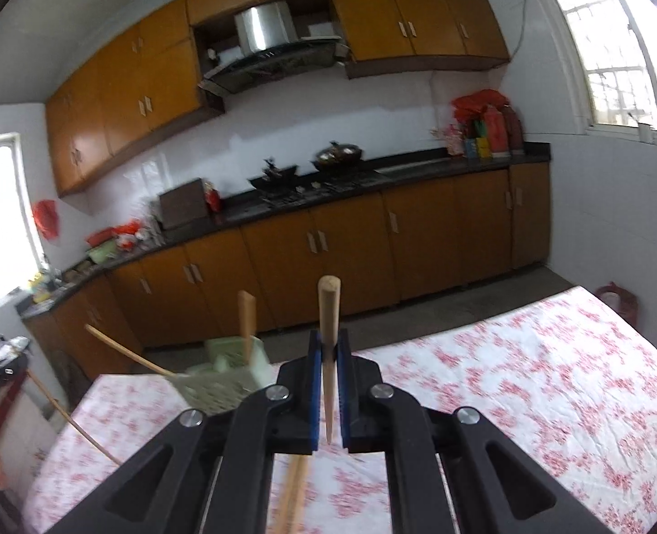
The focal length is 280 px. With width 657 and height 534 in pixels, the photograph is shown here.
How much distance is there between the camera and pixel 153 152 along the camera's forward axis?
1738mm

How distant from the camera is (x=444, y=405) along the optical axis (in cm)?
32.3

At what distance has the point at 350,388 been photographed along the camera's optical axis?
7.6cm

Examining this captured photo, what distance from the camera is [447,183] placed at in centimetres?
132.2

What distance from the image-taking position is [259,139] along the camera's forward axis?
5.716 feet

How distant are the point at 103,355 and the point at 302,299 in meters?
1.394

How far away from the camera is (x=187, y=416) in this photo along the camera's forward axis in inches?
2.37

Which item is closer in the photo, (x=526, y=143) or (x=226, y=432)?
(x=226, y=432)

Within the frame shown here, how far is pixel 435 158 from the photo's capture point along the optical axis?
1.780m

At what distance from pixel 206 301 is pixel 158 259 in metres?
0.401

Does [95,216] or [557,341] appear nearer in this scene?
[557,341]

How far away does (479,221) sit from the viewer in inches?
54.92

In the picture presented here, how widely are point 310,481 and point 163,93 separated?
1.939 metres

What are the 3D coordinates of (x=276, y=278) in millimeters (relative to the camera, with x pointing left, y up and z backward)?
(284, -64, -1517)

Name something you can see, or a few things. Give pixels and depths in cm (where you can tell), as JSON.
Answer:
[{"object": "holder", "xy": [230, 378], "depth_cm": 28.9}, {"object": "red stool", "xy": [615, 299]}]

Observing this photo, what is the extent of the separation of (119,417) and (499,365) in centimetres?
71.2

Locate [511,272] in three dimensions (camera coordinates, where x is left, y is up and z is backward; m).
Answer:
(-1.262, -0.034, -1.625)

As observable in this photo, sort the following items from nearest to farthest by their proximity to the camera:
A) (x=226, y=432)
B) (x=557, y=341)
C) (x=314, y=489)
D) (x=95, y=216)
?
(x=226, y=432), (x=314, y=489), (x=557, y=341), (x=95, y=216)
